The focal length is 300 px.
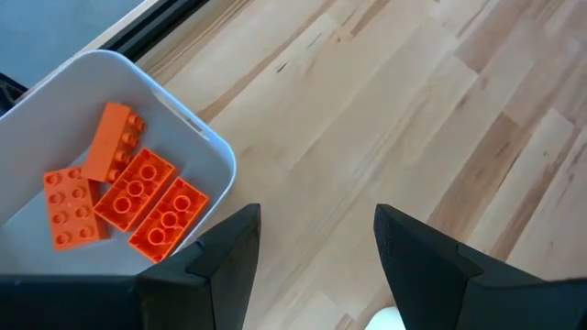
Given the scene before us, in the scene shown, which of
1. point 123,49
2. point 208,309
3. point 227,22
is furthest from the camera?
point 227,22

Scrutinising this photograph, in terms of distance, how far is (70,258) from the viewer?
0.247m

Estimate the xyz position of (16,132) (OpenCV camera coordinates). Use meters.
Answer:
(-0.202, -0.026, 0.213)

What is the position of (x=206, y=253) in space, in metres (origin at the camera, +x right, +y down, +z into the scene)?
(-0.020, 0.019, 0.067)

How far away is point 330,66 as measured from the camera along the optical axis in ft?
1.047

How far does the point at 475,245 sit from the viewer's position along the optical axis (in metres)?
0.298

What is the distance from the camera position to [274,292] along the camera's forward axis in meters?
0.266

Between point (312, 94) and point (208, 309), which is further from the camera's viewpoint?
point (312, 94)

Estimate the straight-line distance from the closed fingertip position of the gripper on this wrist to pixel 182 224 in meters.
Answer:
0.175

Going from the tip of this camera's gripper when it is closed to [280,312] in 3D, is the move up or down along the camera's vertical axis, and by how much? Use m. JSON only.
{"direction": "down", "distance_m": 0.110}

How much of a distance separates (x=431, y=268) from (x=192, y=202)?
21.4cm

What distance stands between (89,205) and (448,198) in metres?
0.333

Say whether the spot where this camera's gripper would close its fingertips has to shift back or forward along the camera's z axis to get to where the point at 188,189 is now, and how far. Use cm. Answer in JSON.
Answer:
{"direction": "forward", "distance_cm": 14.4}

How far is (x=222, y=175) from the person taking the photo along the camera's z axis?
27.8cm

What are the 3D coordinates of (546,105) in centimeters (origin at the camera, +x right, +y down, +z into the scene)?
(29.3, -7.3, 34.4)

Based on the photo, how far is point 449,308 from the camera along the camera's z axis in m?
0.067

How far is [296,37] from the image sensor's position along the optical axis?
32.1 centimetres

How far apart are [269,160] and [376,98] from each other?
134mm

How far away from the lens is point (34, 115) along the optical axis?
8.47 inches

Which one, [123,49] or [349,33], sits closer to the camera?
[123,49]

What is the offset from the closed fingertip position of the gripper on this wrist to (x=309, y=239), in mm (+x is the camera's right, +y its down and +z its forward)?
(3, 49, 170)

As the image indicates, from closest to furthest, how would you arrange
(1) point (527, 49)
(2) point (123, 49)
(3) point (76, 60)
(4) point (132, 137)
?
(3) point (76, 60) → (4) point (132, 137) → (2) point (123, 49) → (1) point (527, 49)

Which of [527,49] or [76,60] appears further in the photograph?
[527,49]

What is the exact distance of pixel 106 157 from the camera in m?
0.239

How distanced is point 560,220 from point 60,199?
1.575 ft

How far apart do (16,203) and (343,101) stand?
12.09 inches

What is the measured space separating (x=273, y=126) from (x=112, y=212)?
0.529ft
